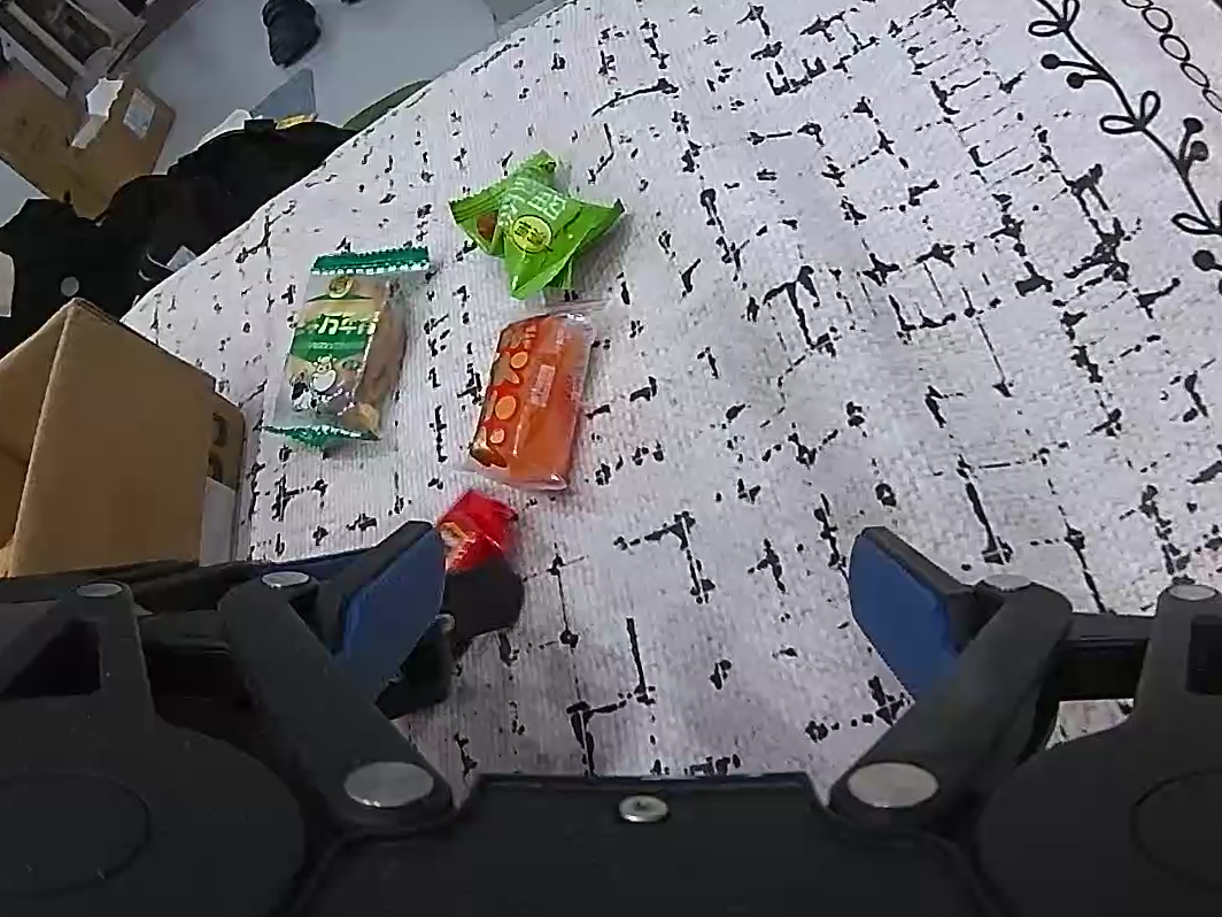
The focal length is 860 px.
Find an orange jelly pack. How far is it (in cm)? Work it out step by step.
Location: (526, 422)
Edges: (488, 384), (581, 402)
Apparent size = √((581 − 488)² + (402 − 384)²) = 95 px
Actual size ≈ 2.8 cm
Distance from the camera = focal length × actual size / apparent size = 860 × 2.8 / 95 = 25.3 cm
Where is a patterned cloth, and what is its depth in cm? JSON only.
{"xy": [998, 251], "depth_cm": 21.8}
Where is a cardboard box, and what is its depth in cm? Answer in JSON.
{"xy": [86, 453], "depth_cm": 25.9}
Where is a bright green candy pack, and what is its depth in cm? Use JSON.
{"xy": [519, 218], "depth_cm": 27.6}
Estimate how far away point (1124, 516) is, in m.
0.17
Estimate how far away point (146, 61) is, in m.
2.35
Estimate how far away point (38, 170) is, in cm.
160.4
